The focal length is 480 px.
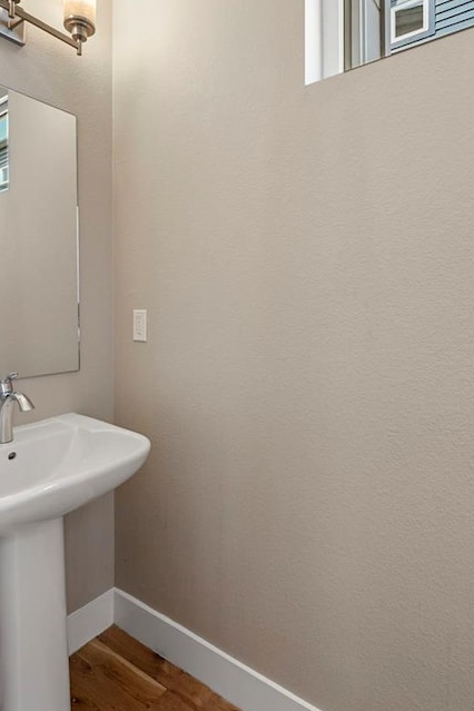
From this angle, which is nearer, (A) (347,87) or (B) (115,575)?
(A) (347,87)

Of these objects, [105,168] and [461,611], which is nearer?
[461,611]

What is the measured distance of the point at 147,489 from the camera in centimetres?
180

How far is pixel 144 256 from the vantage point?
170 cm

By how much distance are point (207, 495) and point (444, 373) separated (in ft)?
2.82

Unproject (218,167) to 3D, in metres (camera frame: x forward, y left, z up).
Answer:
(1.45, 0.06, 0.59)

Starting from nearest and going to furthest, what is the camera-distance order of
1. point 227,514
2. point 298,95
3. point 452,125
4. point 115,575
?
point 452,125 < point 298,95 < point 227,514 < point 115,575

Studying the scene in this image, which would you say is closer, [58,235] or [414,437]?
[414,437]

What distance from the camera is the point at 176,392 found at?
1.66 m

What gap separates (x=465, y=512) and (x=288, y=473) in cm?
46

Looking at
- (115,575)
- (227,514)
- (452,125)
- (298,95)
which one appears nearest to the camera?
(452,125)

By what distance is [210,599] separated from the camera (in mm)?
1652

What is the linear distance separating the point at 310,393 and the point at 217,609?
2.65ft

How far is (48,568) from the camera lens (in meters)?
1.38

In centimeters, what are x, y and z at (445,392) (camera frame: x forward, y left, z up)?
(113, -48, -8)

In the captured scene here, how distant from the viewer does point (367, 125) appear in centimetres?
116

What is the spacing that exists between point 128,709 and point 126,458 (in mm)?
837

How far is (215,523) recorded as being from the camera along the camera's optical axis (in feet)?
5.29

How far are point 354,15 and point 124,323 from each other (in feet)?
4.06

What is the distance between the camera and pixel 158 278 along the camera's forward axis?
5.45ft

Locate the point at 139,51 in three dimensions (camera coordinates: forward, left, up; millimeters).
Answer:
(1628, 350, 1090)

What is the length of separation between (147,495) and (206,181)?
1.12 m

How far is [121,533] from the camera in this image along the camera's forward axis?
192 cm
